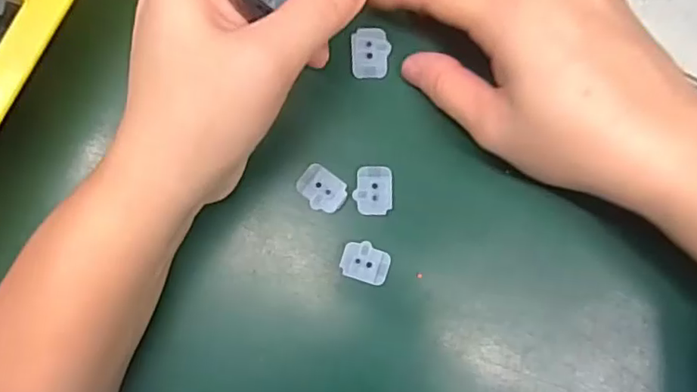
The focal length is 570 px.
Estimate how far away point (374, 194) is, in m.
0.25
